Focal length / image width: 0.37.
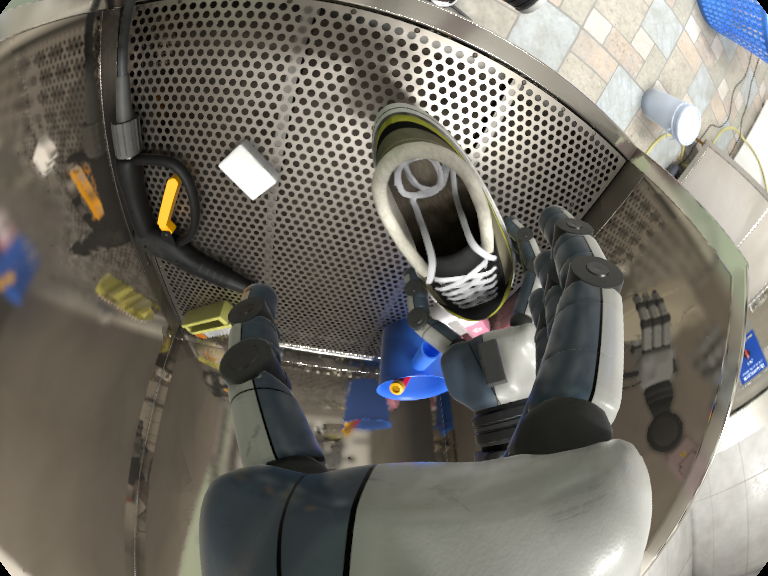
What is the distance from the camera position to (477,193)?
164mm

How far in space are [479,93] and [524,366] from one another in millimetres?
265

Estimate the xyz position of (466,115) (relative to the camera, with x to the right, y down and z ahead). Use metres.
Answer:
(0.088, -0.185, 0.257)

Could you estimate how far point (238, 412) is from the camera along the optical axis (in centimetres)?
7.1

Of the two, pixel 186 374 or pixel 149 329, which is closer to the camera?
pixel 149 329

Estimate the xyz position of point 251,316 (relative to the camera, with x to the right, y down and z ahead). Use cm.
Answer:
(-5.7, 1.2, 11.2)

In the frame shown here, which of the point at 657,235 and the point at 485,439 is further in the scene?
the point at 657,235

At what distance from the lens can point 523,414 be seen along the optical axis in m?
0.067

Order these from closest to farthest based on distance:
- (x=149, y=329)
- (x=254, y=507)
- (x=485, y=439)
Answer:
1. (x=254, y=507)
2. (x=485, y=439)
3. (x=149, y=329)

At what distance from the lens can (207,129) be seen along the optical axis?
0.810 ft

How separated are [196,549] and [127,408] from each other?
30.2 centimetres

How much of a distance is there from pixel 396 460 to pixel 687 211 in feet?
2.237

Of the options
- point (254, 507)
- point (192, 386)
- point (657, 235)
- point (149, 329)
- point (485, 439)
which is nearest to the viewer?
point (254, 507)

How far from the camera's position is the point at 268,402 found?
0.240ft

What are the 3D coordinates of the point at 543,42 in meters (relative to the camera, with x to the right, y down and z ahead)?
(0.526, -0.809, 0.580)

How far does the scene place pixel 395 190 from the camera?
0.227m

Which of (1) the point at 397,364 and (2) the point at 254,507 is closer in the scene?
(2) the point at 254,507

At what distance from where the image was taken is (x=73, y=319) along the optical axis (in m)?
0.199

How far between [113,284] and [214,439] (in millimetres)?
358

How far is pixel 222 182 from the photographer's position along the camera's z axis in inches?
11.98

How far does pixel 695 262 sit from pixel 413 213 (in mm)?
330

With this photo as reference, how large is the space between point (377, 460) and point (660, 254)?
62.7 centimetres

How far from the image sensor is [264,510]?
0.030 m
